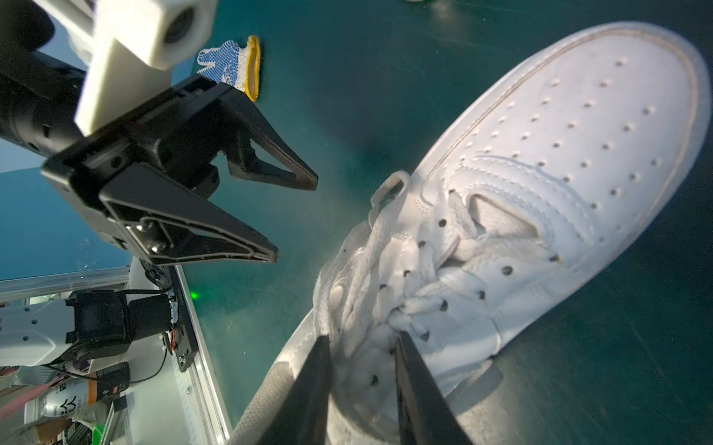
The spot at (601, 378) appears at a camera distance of 12.4 cm.
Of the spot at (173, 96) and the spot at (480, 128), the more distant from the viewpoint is the spot at (173, 96).
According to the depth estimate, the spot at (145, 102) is 13.0 cm from the camera.
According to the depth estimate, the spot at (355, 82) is 22.5 cm from the camera.
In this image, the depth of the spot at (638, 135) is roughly 8.3 cm.
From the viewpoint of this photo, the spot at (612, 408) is 12.1 cm away.
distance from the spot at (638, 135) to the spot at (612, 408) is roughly 12.4 cm
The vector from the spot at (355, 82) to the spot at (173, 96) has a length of 13.9 cm.
